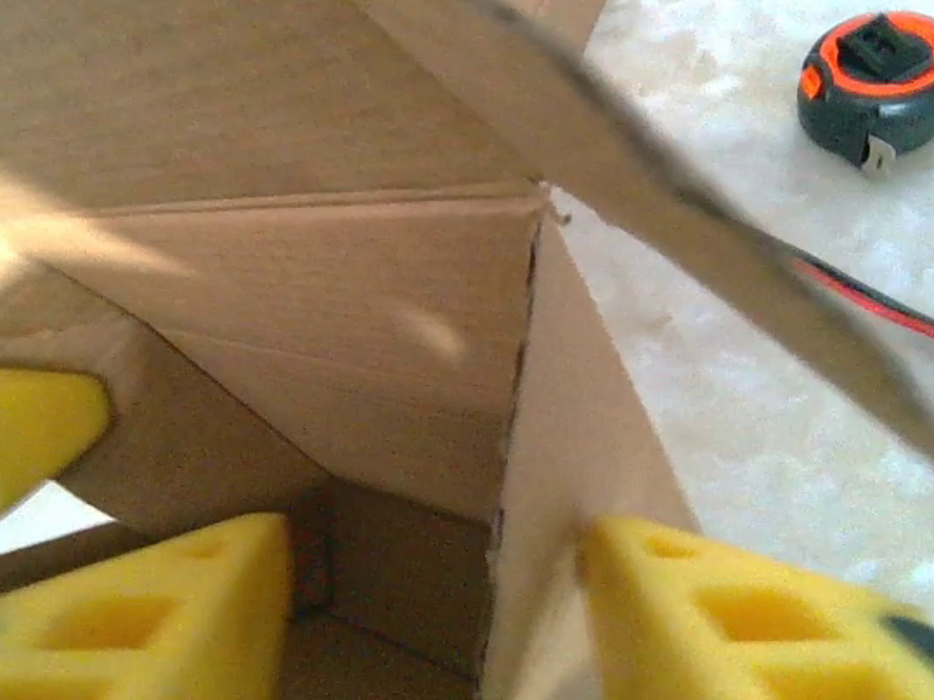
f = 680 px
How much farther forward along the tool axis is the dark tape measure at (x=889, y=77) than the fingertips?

Close to 19.2 centimeters.

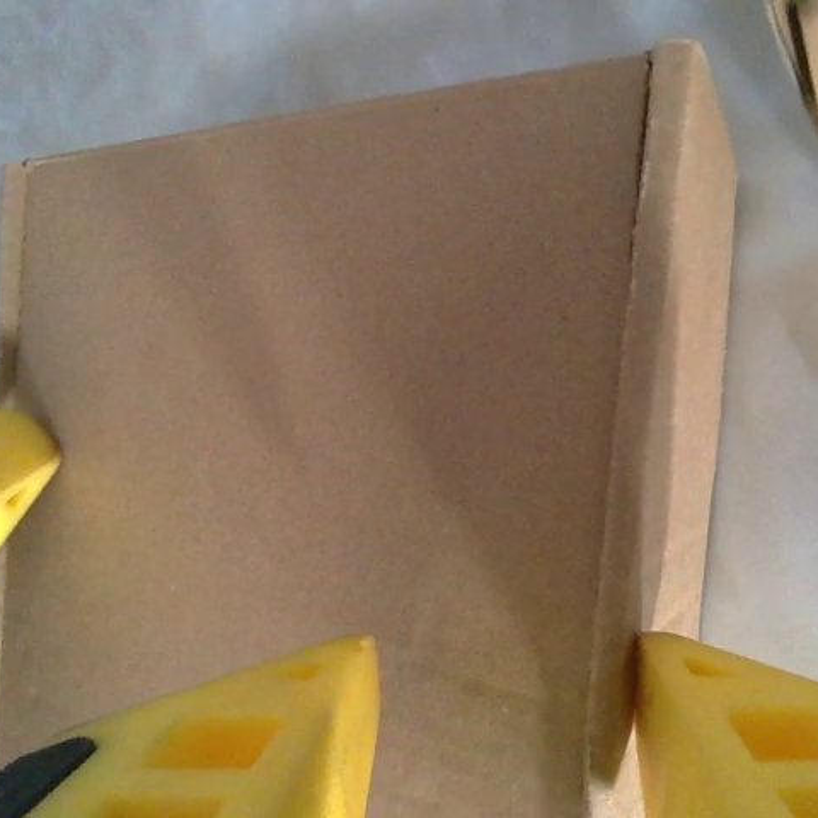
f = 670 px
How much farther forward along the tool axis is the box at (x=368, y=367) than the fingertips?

Close to 3.2 centimeters.

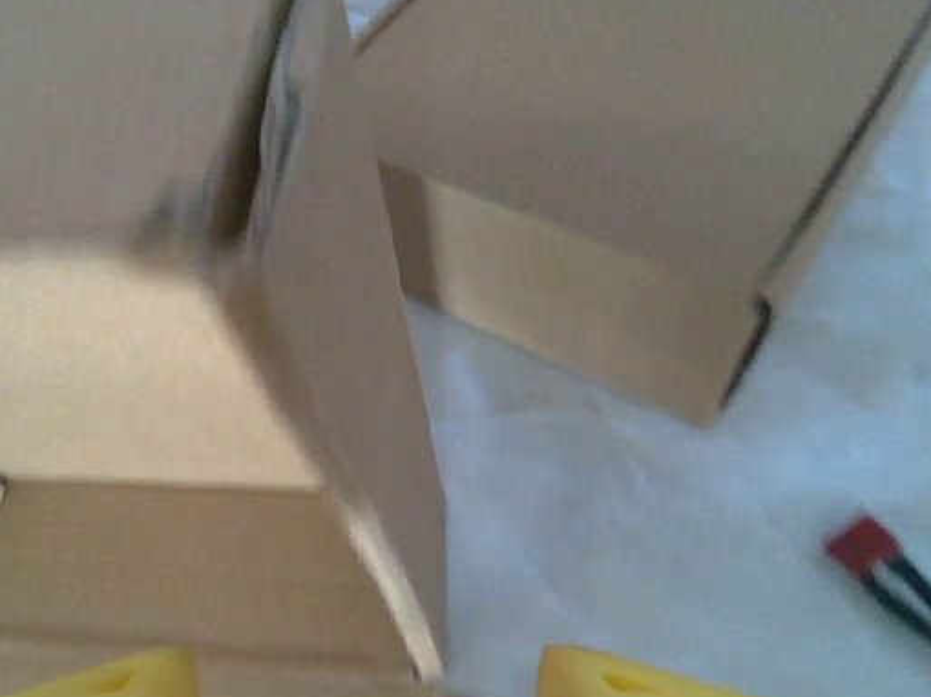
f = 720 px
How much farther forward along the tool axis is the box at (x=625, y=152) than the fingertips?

Close to 13.1 centimeters.

